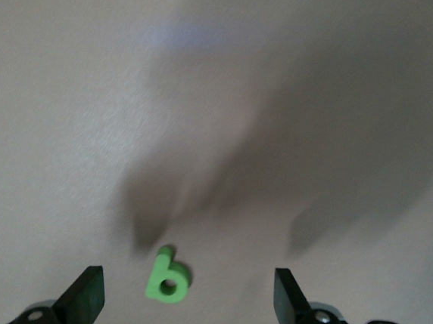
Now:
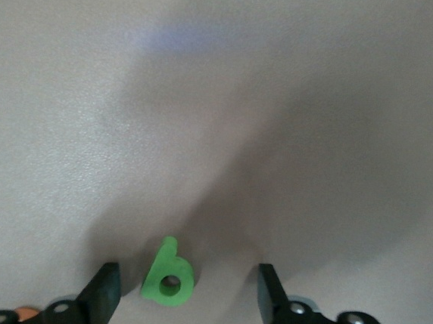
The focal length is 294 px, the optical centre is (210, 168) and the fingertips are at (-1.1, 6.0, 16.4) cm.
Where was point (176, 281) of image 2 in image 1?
[173, 283]
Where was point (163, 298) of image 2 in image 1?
[162, 297]
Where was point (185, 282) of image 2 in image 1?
[180, 283]
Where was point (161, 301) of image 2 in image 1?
[161, 299]
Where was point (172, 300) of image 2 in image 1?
[171, 298]
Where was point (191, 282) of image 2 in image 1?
[186, 283]
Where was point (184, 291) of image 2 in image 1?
[180, 291]
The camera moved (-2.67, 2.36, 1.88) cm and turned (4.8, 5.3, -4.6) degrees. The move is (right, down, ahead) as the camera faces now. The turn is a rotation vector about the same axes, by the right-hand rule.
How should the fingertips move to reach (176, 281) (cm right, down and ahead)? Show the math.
Same point in image 1: (173, 283)
Lens distortion: small
Corrected for the turn = (173, 283) rotated by (-4.8, -5.3, 4.6) degrees = (132, 310)
Parallax in x = 132 - 176 = -44 px
Pixels from centre = 132 - 210 = -78 px
Depth = (focal length · move right - pixels from centre · move ahead) / parallax = (294 · (-2.67) - (-78) · 1.88) / (-44) = (-784.98 - (-146.64)) / (-44) = -638.34 / (-44) = 14.5 cm
Right of the camera = (x - centre x) · depth / focal length = (176 - 210) · 14.5 / 294 = -1.7 cm
Down from the camera = (y - centre y) · depth / focal length = (281 - 168) · 14.5 / 294 = 5.6 cm
Offset = (right, down, depth) - fingertips = (-1.7, 5.6, 14.5) - (-1.1, 6.0, 16.4) = (-0.6, -0.4, -1.9) cm
Is that point where the fingertips would close? yes
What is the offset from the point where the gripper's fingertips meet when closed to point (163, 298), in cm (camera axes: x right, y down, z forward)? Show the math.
Same point in image 1: (162, 297)
Lens distortion: small
Corrected for the turn = (162, 297) rotated by (-4.8, -5.3, 4.6) degrees = (119, 325)
Parallax in x = 119 - 163 = -44 px
Pixels from centre = 119 - 210 = -91 px
Depth = (focal length · move right - pixels from centre · move ahead) / parallax = (294 · (-2.67) - (-91) · 1.88) / (-44) = (-784.98 - (-171.08)) / (-44) = -613.9 / (-44) = 14.0 cm
Right of the camera = (x - centre x) · depth / focal length = (163 - 210) · 14.0 / 294 = -2.2 cm
Down from the camera = (y - centre y) · depth / focal length = (298 - 168) · 14.0 / 294 = 6.2 cm
Offset = (right, down, depth) - fingertips = (-2.2, 6.2, 14.0) - (-1.1, 6.0, 16.4) = (-1.1, 0.2, -2.4) cm
Is that point where the fingertips would close? yes
